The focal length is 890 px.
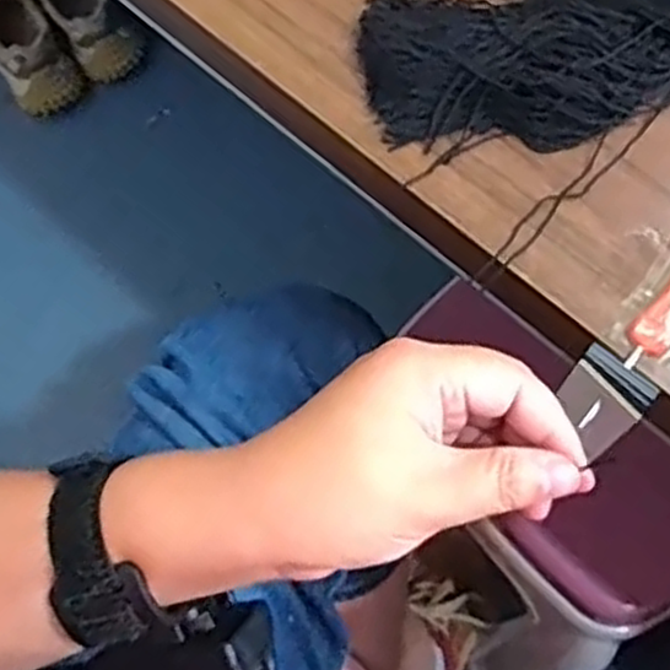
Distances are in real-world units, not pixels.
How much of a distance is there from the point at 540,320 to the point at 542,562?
1.079ft

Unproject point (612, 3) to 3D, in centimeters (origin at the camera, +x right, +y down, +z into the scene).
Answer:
(13.3, -15.9, 40.8)

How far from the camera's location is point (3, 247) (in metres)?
1.221

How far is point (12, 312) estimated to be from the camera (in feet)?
3.975

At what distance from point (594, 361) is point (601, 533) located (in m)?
0.321

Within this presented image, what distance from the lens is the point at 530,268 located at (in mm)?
398

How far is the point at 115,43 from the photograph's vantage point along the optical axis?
1.238 meters

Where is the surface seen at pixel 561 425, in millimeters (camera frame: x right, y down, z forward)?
(76, 29, 306)

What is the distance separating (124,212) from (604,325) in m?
0.945

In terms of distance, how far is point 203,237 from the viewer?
3.957 feet

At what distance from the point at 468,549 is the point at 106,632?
61.5 cm

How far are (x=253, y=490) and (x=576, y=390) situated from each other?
0.509 ft

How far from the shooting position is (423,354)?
11.89 inches

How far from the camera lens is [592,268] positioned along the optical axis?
1.306 feet

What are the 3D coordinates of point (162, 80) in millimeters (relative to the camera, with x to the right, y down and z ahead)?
(-253, -375, 1265)

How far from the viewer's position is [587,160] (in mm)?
410

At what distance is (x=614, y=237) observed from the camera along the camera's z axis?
40.2cm

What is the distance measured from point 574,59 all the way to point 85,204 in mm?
954
